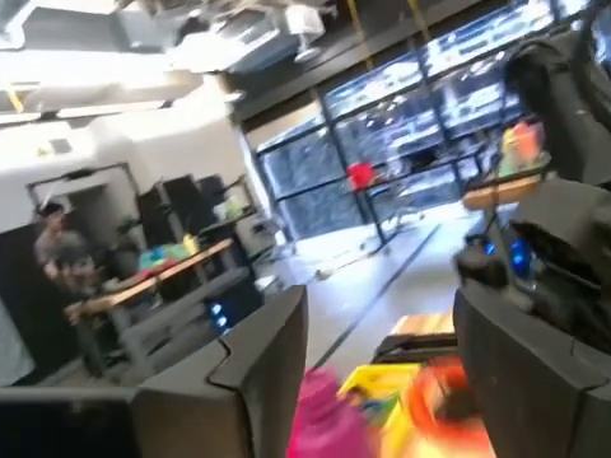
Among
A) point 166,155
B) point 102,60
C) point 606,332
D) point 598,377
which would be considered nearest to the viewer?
point 598,377

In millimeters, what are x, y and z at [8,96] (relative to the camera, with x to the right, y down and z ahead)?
(-2807, -1264, 4210)

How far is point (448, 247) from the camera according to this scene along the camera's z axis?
384.2cm

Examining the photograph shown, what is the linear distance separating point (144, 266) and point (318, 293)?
1.63 meters

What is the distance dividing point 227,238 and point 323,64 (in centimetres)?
237.2

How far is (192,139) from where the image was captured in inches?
214.17

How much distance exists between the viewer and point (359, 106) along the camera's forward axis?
15.965ft

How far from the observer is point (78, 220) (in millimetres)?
4099

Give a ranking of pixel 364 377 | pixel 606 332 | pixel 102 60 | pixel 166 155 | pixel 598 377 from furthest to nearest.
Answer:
pixel 166 155
pixel 102 60
pixel 364 377
pixel 606 332
pixel 598 377

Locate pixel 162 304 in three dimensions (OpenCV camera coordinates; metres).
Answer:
(-1.250, 0.670, 3.770)

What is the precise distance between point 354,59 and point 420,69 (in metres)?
0.80

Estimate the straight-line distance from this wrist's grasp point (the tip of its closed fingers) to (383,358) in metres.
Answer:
0.67

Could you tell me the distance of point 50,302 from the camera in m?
4.53

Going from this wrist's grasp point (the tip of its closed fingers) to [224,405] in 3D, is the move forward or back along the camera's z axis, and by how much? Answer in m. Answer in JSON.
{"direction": "back", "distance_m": 0.054}

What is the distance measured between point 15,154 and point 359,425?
5104 mm

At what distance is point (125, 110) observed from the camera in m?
5.07

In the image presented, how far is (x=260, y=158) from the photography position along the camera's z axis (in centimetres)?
583.3

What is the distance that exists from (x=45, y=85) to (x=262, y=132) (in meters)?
2.42

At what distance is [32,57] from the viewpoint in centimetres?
366.5

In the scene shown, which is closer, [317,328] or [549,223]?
[549,223]

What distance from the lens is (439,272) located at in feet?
11.04

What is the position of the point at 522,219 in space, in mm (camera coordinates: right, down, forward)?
(116, -5, 209)

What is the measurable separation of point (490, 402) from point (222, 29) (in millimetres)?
4735

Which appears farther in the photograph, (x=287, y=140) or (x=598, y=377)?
(x=287, y=140)

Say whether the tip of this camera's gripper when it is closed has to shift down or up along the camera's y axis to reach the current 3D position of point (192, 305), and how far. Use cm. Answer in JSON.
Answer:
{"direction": "down", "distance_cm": 66.6}

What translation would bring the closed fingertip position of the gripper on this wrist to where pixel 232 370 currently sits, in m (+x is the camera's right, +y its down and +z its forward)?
(-0.033, 0.001, -0.044)

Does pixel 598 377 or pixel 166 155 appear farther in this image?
pixel 166 155
